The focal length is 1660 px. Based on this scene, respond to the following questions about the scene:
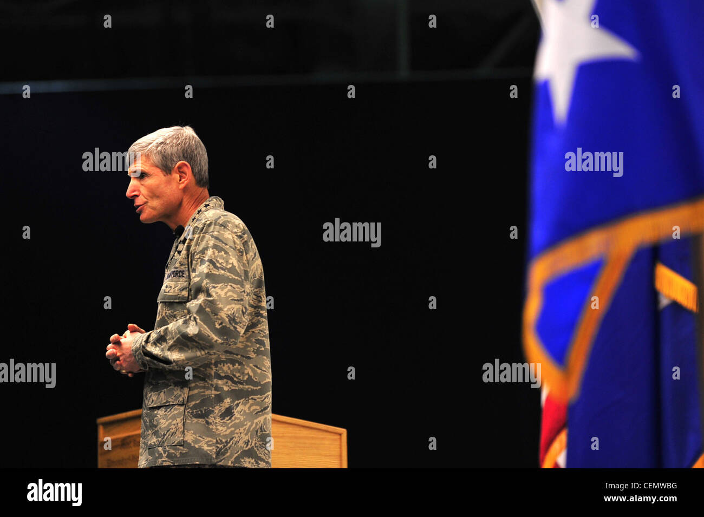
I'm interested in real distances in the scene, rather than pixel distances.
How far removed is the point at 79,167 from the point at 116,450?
108 inches

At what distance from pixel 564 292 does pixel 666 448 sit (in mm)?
503

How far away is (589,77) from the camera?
465cm

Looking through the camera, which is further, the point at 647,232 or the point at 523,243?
the point at 523,243

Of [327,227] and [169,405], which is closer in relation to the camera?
[169,405]

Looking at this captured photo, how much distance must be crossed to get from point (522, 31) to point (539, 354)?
3.72 meters

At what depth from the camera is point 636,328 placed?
14.6 feet

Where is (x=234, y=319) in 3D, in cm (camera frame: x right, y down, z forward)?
(-29, 15, 414)

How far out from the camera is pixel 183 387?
4195 mm

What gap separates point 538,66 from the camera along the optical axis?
494 cm

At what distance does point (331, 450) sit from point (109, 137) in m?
2.67

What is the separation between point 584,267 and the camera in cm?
454

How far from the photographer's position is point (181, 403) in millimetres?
4172

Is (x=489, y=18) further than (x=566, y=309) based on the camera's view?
Yes

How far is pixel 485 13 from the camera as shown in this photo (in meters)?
8.05

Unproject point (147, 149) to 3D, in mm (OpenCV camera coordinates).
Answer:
(-558, -296, 4523)

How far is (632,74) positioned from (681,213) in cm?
43

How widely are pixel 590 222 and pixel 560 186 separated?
0.16m

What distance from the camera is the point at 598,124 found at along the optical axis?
15.2 feet

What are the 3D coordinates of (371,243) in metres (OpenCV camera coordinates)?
(0.10, -0.08, 8.34)

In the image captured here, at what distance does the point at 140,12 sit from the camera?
8281mm
